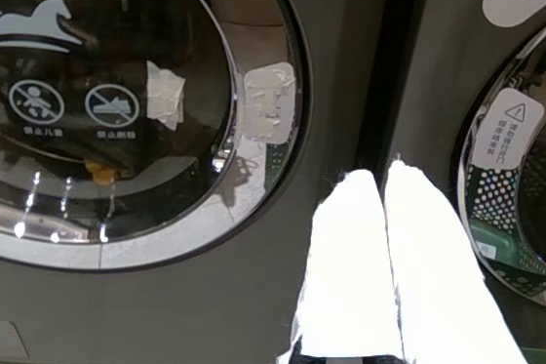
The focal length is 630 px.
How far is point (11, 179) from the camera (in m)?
0.727
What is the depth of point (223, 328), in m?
0.963
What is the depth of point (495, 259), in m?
0.775
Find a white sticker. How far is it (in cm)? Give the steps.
Position in the image: (516, 112)
Endpoints: (482, 121), (529, 144)
Size in pixels = sqrt((529 - 482)**2 + (144 - 121)**2) = 52 px
Actual size ~ 5.5 cm
Distance from the camera = focal length * actual size / size in pixels = 630 * 5.5 / 52 = 66.6 cm
